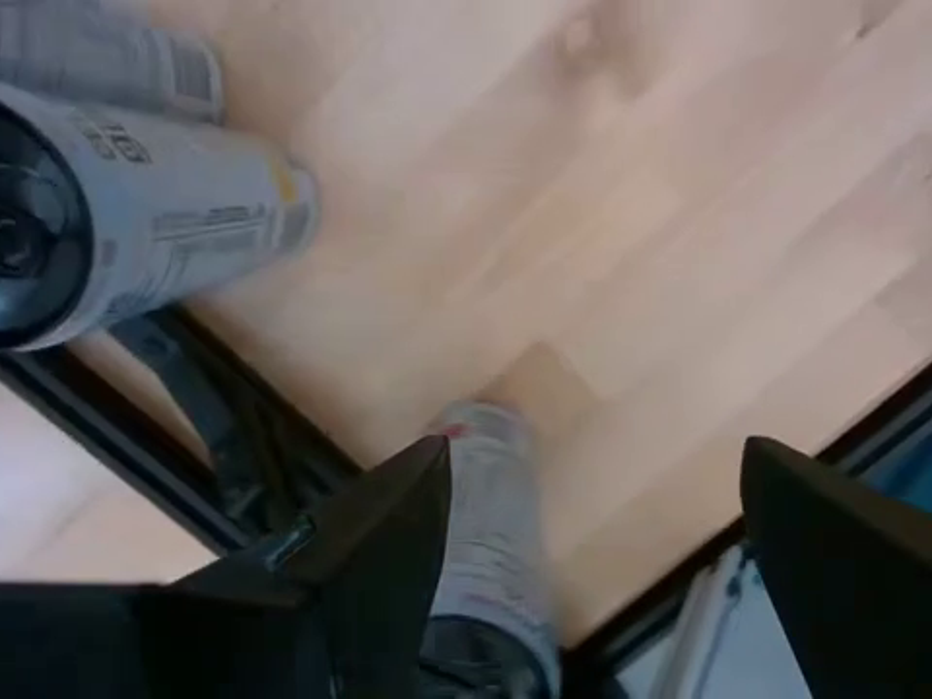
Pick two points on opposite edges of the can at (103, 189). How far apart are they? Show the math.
Physical size ~ 5.2 cm
Edges: (103, 107), (103, 325)
Size in the image = 325 - 107 = 218 px
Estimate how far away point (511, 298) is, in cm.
30.1
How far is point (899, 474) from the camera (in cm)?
33.4
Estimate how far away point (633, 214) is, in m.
0.294
